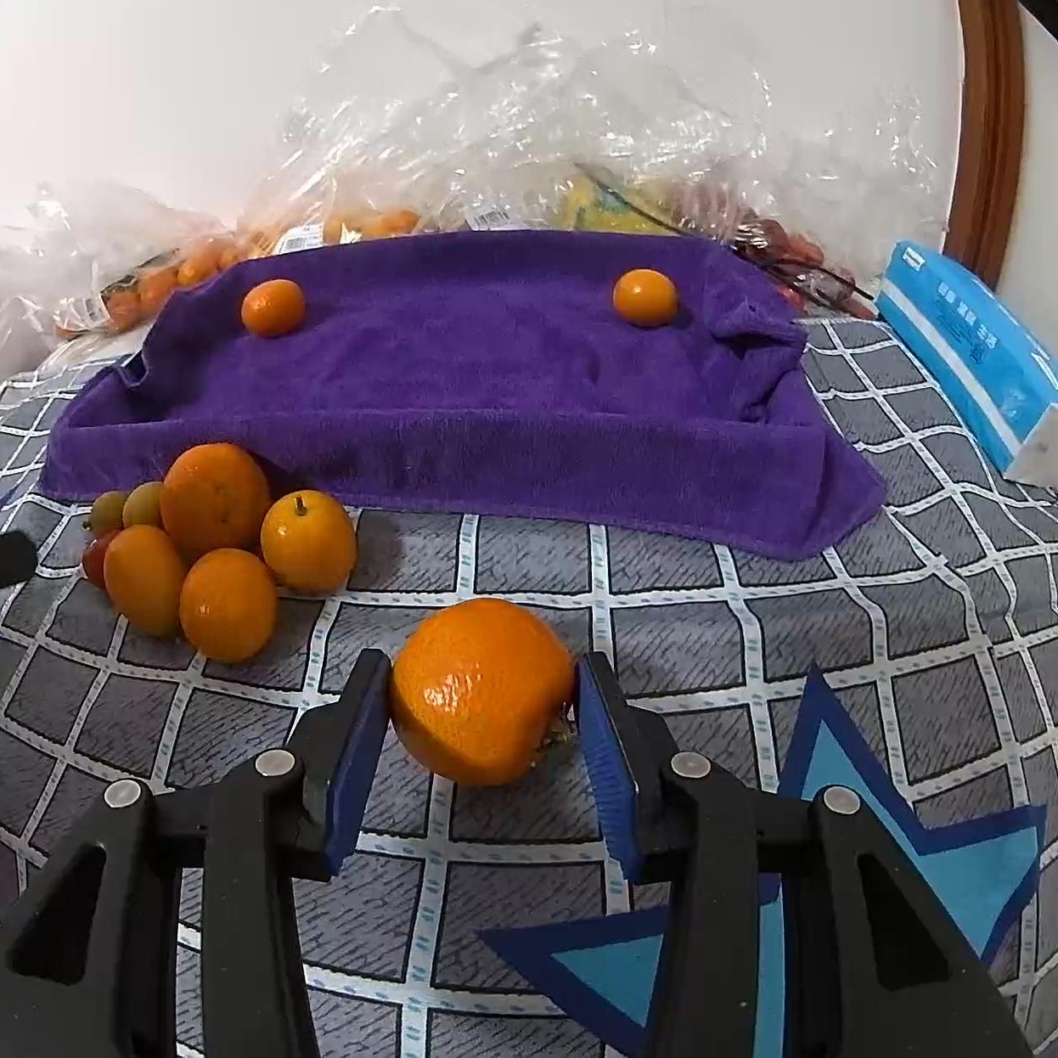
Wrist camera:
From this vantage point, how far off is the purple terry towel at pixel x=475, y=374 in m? 0.236
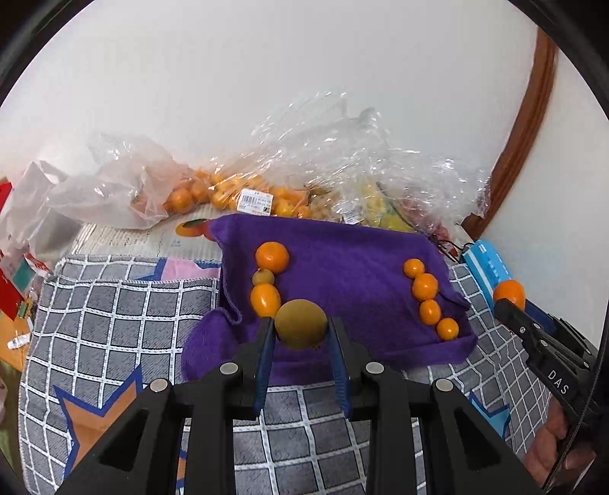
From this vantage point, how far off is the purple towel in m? 0.327
